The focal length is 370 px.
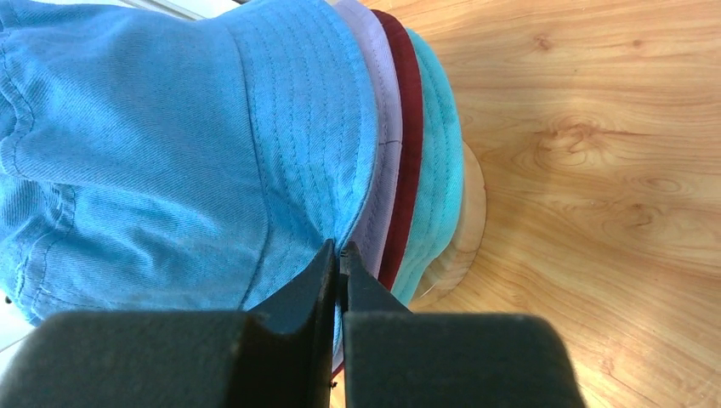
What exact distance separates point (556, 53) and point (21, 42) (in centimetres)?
27.1

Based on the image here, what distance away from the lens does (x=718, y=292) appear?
0.153m

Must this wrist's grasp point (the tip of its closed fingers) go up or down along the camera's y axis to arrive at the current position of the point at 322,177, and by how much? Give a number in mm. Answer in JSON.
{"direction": "up", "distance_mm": 29}

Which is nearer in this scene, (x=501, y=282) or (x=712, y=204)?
(x=712, y=204)

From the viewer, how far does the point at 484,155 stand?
0.862 feet

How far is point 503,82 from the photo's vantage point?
10.25 inches

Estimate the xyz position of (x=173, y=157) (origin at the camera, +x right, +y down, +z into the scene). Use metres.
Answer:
(-0.066, -0.016, 0.131)

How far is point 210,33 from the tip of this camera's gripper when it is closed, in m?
0.108

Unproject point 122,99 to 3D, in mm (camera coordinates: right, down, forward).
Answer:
(-83, -36, 129)

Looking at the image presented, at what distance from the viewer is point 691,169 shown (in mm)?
167

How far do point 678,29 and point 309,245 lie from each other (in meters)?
0.210

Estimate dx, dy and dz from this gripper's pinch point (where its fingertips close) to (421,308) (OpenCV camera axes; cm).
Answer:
(5.6, 6.4, 13.4)

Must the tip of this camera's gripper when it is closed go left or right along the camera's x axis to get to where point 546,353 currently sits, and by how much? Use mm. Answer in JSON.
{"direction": "right", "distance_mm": 23}

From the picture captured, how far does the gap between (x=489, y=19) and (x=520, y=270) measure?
19.2 cm

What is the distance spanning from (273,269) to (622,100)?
201mm

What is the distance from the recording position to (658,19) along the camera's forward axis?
18.9 centimetres

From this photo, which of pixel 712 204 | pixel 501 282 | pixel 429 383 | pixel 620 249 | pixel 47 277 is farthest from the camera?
pixel 501 282

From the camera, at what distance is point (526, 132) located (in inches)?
9.40

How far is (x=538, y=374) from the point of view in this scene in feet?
0.101

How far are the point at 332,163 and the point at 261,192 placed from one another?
30 millimetres

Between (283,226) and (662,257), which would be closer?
(283,226)

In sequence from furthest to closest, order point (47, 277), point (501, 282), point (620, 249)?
point (501, 282) → point (620, 249) → point (47, 277)

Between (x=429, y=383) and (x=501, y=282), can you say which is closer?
(x=429, y=383)

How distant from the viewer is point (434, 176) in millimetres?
156

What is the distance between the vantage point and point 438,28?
32.7cm

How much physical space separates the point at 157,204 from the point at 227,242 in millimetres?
28

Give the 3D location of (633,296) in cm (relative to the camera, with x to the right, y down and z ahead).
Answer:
(13.5, 4.6, 17.7)
